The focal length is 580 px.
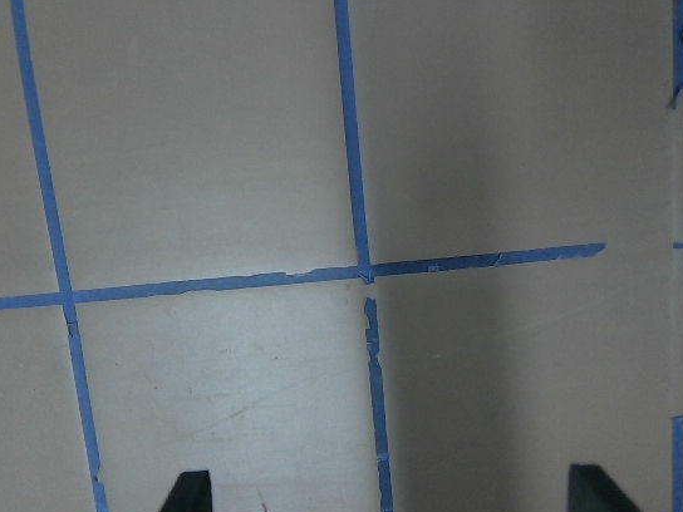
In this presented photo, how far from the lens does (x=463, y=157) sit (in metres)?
0.45

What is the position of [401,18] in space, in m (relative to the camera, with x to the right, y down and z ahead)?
(0.044, -0.175, 0.432)

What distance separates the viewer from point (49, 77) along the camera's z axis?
1.454 ft

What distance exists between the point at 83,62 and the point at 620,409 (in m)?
0.50

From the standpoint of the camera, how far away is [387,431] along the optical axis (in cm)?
47.5

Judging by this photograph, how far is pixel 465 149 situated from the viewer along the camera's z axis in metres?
0.44

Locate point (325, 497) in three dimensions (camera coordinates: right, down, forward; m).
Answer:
(-0.013, 0.203, 0.484)

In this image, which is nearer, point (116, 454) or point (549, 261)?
point (549, 261)

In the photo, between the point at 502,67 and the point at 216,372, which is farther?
the point at 216,372

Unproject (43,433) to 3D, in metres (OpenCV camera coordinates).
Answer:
(-0.249, 0.149, 0.482)

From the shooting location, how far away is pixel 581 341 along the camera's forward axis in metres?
0.46

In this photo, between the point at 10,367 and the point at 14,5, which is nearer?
the point at 14,5

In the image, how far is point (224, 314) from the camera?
0.47 m

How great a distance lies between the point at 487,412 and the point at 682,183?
23.1cm

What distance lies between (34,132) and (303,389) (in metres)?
0.29

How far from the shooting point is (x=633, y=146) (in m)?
0.44

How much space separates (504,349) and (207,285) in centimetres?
24.2

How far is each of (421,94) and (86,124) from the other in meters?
0.26

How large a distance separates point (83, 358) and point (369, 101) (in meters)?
0.31

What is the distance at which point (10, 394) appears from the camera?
18.82 inches

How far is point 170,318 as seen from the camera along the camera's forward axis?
1.530 feet
